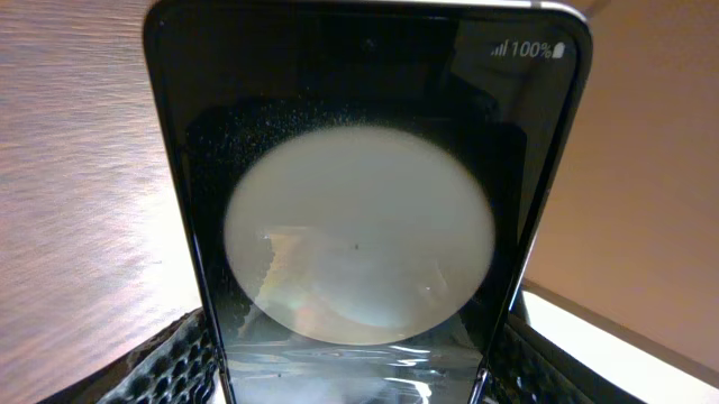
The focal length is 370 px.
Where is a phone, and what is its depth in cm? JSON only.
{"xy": [365, 118], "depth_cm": 6.7}
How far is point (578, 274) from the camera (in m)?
0.844
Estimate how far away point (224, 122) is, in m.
0.067
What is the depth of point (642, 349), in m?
0.815
